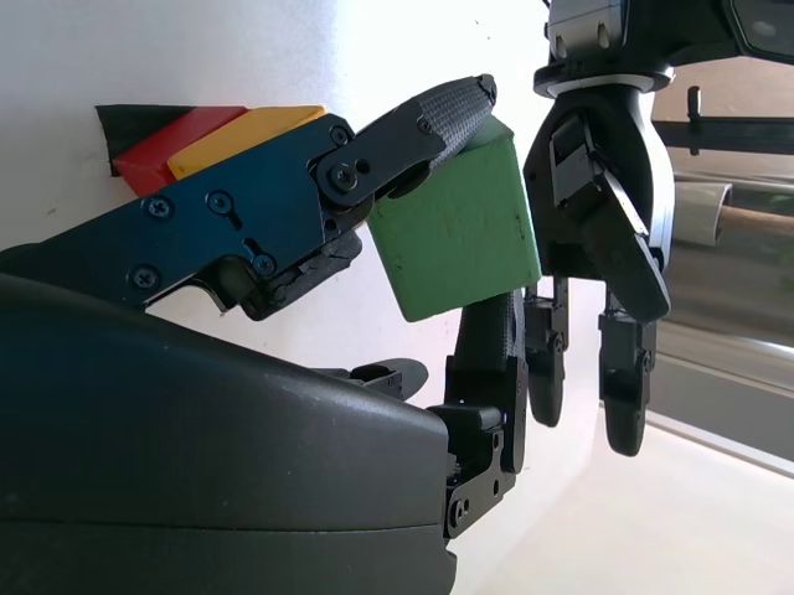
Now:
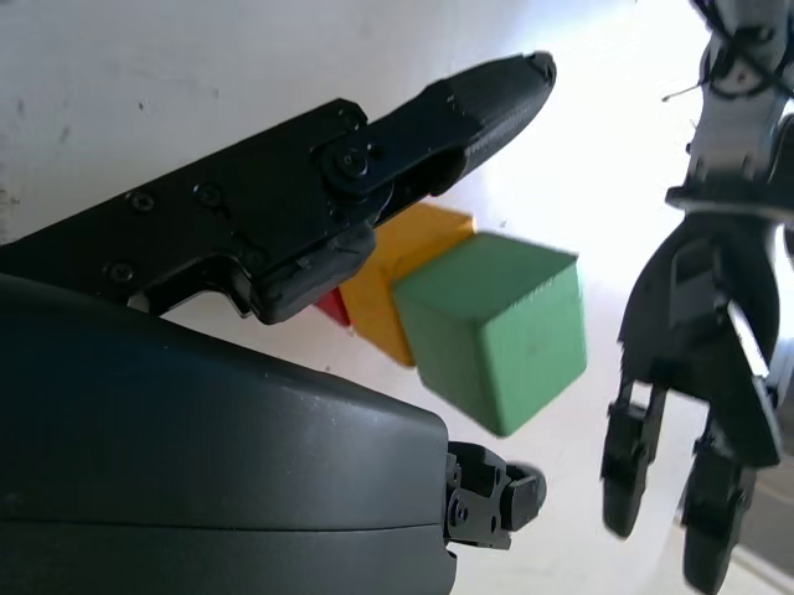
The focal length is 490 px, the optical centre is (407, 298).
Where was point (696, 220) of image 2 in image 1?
[564, 99]
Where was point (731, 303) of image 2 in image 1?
[606, 172]
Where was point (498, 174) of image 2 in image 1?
[365, 86]
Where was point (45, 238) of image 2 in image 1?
on the gripper
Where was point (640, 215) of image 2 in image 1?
[520, 116]
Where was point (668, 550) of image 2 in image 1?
[600, 435]
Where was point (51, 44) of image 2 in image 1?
out of view
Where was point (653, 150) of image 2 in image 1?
[521, 47]
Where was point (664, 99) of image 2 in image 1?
out of view
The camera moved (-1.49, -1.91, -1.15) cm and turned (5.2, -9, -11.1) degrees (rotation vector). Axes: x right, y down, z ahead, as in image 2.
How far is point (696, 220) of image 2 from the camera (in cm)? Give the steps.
In image 1: (564, 99)
Lens distortion: small
With the camera's turn undone = (564, 99) rotated by (-5.2, 9, 11.1) degrees = (681, 179)
Shift in y = 179 - 220 = -41 px
Pixels from centre = 179 - 298 = -119 px
Depth = (focal length * move down - pixels from centre * move ahead) / shift = (490 * (-1.91) - (-119) * (-1.15)) / (-41) = (-935.9 - 136.85) / (-41) = -1072.75 / (-41) = 26.2 cm
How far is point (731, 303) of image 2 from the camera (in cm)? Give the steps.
In image 1: (606, 172)
Lens distortion: small
With the camera's turn undone = (606, 172) rotated by (-5.2, 9, 11.1) degrees = (716, 261)
Shift in y = 261 - 303 = -42 px
Pixels from centre = 261 - 298 = -37 px
Depth = (focal length * move down - pixels from centre * move ahead) / shift = (490 * (-1.91) - (-37) * (-1.15)) / (-42) = (-935.9 - 42.55) / (-42) = -978.45 / (-42) = 23.3 cm
